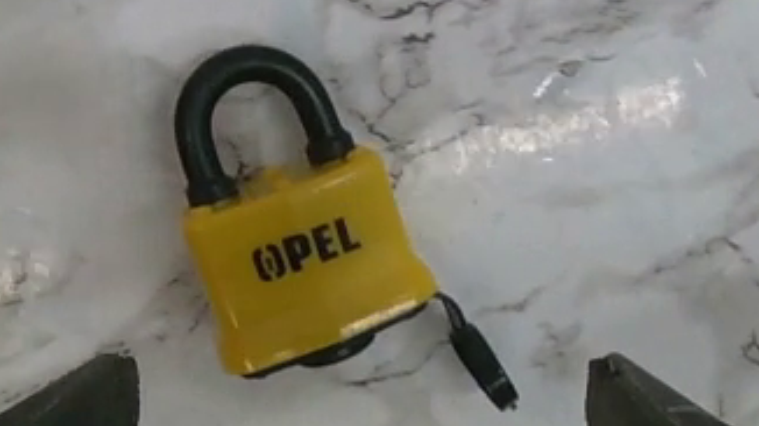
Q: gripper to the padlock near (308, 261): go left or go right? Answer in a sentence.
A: In the photo, the padlock near (308, 261) is found to the left of the gripper.
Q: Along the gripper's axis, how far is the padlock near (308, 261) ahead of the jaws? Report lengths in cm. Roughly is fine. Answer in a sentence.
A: To be level with the padlock near (308, 261), the gripper must still advance 4 centimeters.
